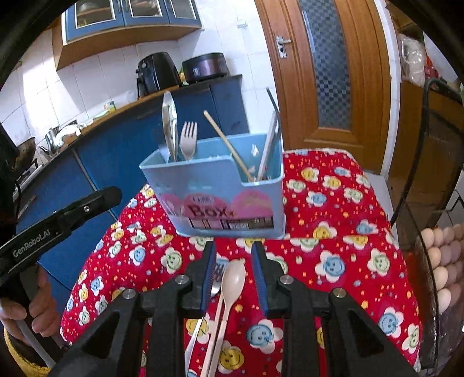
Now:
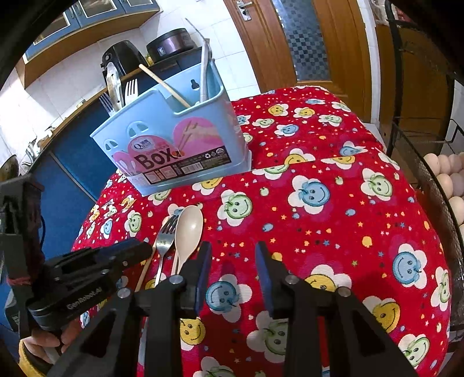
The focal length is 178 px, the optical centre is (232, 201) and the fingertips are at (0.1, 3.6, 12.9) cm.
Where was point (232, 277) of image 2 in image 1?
[269, 322]
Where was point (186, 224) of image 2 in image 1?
[232, 276]
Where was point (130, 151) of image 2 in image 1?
[186, 200]
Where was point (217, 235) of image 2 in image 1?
[258, 288]
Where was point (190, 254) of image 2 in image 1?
[235, 301]
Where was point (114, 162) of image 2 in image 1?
[159, 199]
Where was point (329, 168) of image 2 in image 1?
[348, 247]
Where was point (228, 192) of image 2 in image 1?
[269, 255]
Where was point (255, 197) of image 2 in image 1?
[291, 263]
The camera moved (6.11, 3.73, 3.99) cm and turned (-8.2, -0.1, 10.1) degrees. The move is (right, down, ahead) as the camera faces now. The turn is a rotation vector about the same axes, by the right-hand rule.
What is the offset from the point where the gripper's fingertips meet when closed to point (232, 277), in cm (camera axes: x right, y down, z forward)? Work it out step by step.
In image 1: (269, 322)
Lens distortion: too large to triangulate
Depth: about 13.6 cm
Right of the camera: about 0.0 cm
Down from the camera: about 6.2 cm
Offset = (right, down, depth) - fingertips = (0.0, 6.2, 13.6) - (0.1, 3.6, 12.9) = (-0.1, 2.6, 0.7) cm
Would the fingertips close on that exact spot? no
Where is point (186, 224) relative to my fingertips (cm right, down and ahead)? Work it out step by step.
In image 1: (232, 276)
Lens distortion: small
With the camera's turn undone = (232, 276) rotated by (8.2, 0.1, -10.1) degrees = (243, 247)
Parallax in x = 243 - 186 = 57 px
Pixels from centre = 243 - 232 = 11 px
Depth = (focal length * move right - pixels from centre * move ahead) / parallax = (178 * 6.11 - 11 * 3.99) / 57 = (1087.58 - 43.89) / 57 = 1043.69 / 57 = 18.3 cm
Right of the camera = (x - centre x) * depth / focal length = (186 - 232) * 18.3 / 178 = -4.7 cm
Down from the camera = (y - centre y) * depth / focal length = (224 - 201) * 18.3 / 178 = 2.4 cm
Offset = (right, down, depth) - fingertips = (-4.7, 2.4, 18.3) - (0.1, 3.6, 12.9) = (-4.8, -1.2, 5.4) cm
Would the fingertips close on that exact spot? no
